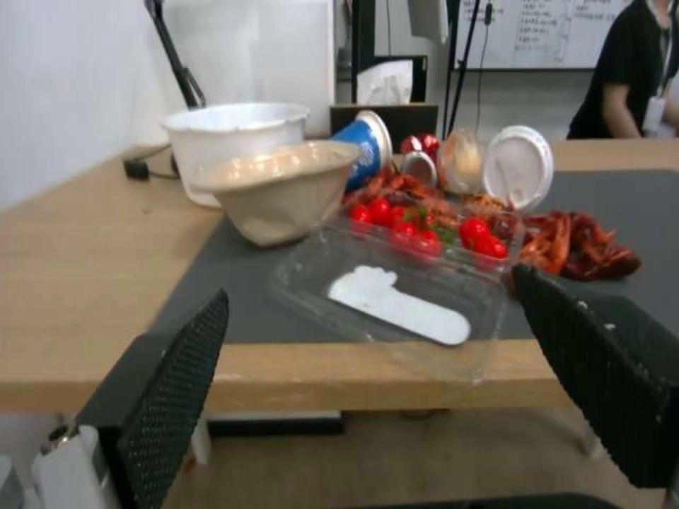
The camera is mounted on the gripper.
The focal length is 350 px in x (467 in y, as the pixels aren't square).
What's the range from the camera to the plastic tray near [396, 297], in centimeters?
Depth: 30 cm.
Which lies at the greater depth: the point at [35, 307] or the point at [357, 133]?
That would be the point at [357, 133].
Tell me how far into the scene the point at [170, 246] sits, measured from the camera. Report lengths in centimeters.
41 cm or so.
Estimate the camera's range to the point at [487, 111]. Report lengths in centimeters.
Its depth is about 284 cm.
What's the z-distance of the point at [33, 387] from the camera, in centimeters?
The point at [33, 387] sits about 24 cm away.
